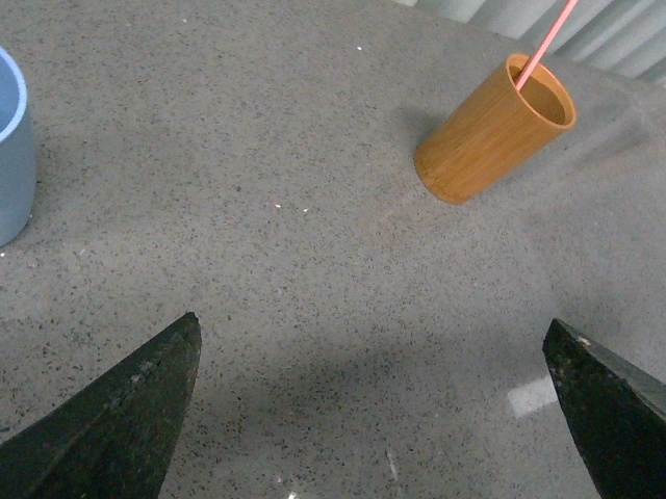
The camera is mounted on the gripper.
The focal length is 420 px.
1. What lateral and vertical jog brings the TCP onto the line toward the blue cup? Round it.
You'd go 6 inches to the left and 1 inch up.
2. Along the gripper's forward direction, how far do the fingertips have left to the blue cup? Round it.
About 4 inches, forward only.
